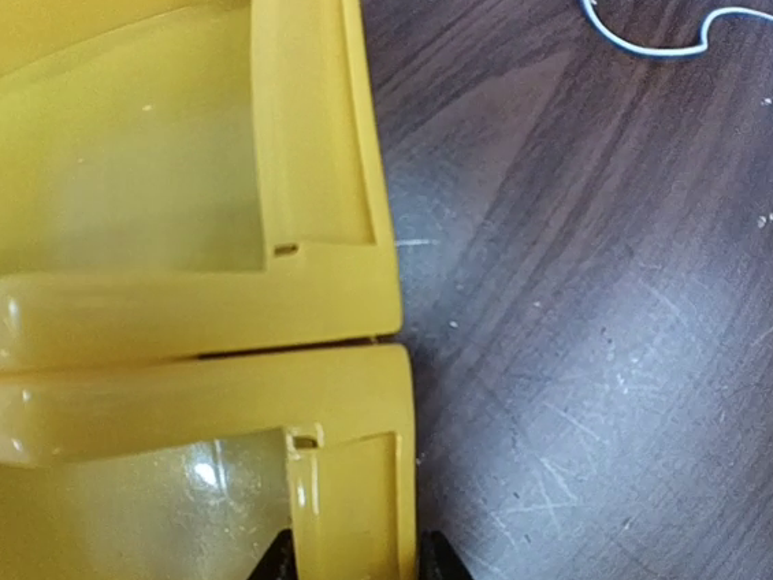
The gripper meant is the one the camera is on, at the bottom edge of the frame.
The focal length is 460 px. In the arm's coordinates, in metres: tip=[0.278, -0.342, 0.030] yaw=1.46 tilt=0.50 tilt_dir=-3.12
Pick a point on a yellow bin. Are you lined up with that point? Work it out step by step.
Yellow bin: pixel (145, 182)
Going straight down, the gripper lands at: (361, 552)
Offset right in the image ≈ -0.061 m
Offset up in the image ≈ 0.091 m
Image right, in the arm's axes = (cos(yaw), sin(yaw)) = (cos(1.46), sin(1.46)) = (0.111, 0.994)
Image up, in the arm's axes = (-sin(yaw), cos(yaw)) = (-0.994, 0.111)
Move = offset right * image right + offset up * image up = -0.061 * (0.111, 0.994) + 0.091 * (-0.994, 0.111) = (-0.097, -0.051) m
New position = tip + move = (0.278, -0.342) + (-0.097, -0.051) = (0.181, -0.393) m
Length of the move = sqrt((-0.097)^2 + (-0.051)^2) = 0.110 m
Lined up (within 0.02 m)? 0.110 >= 0.02, so no
